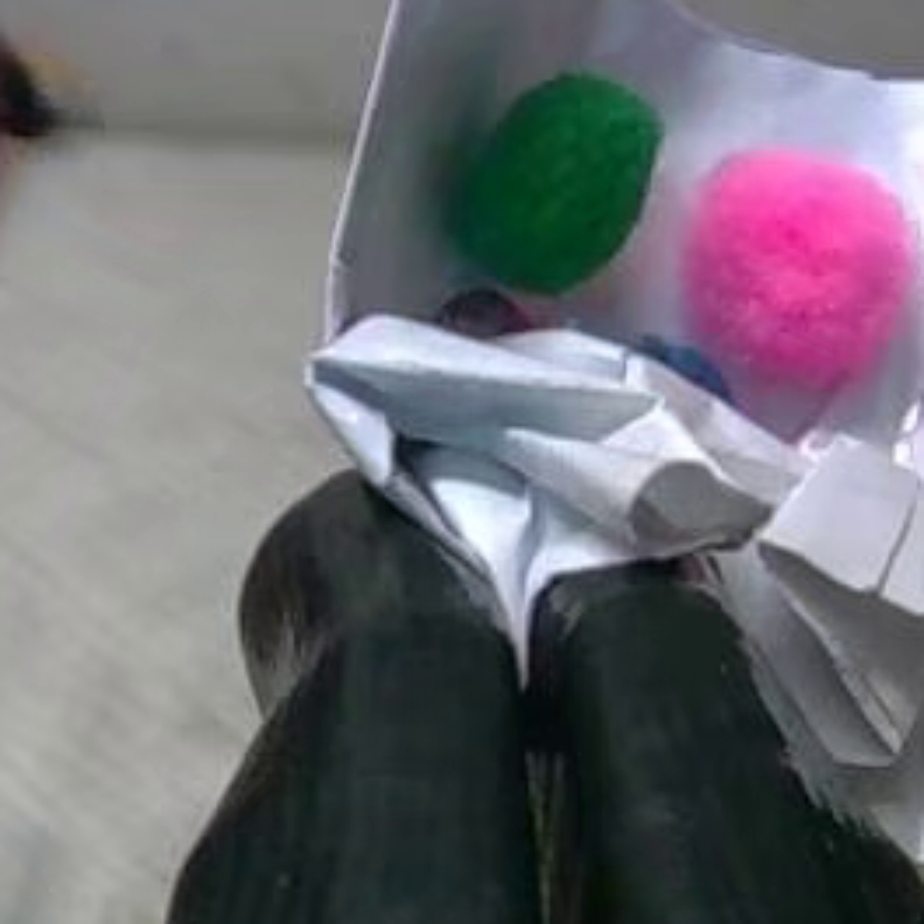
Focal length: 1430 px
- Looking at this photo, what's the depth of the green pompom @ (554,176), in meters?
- Maybe 0.122 m.
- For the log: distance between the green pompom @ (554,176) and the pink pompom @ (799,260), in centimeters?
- Estimated: 2.6 cm.
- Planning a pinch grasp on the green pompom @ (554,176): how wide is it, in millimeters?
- Roughly 16 mm.
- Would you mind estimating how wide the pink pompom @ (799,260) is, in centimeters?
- I'd say 2.2 cm.
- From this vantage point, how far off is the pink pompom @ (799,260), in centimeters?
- Around 13.1 cm.
